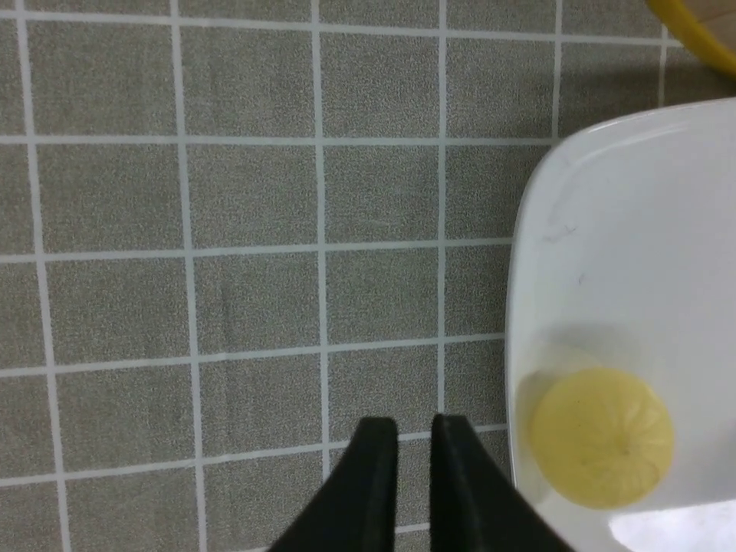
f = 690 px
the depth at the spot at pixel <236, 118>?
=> Looks like 25 cm.
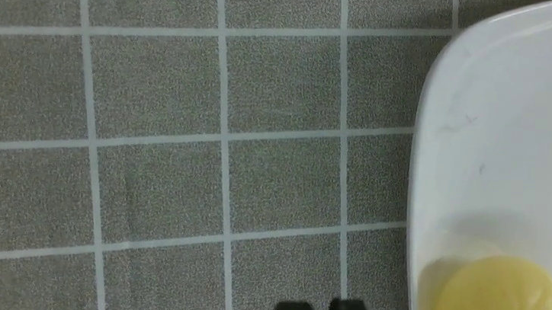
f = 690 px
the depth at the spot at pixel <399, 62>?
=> Looks like 28 cm.
